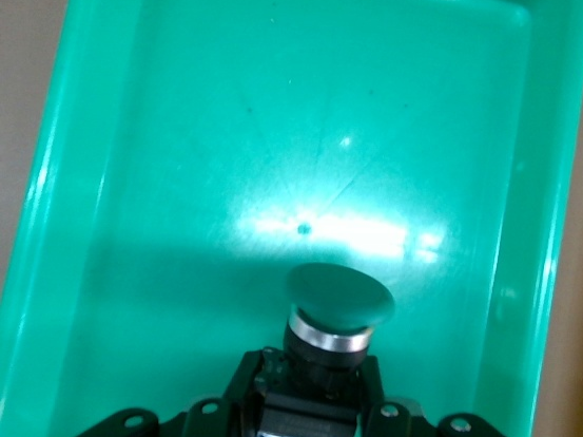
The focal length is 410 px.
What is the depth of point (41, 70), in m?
0.21
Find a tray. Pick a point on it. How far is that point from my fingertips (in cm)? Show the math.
Where the fingertips would meet: pixel (313, 379), depth ≈ 16.4 cm
Tray: pixel (245, 129), depth ≈ 21.5 cm
Ahead = object depth − fingertip depth = 21.5 − 16.4 = 5.1 cm
Right of the fingertips ≈ -3.9 cm
Down from the fingertips ≈ -11.3 cm
Distance = √(ahead² + right² + down²) = √(5.1² + (-3.9)² + (-11.3)²) = 13.0 cm
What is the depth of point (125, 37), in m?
0.21
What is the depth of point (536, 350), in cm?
19.8
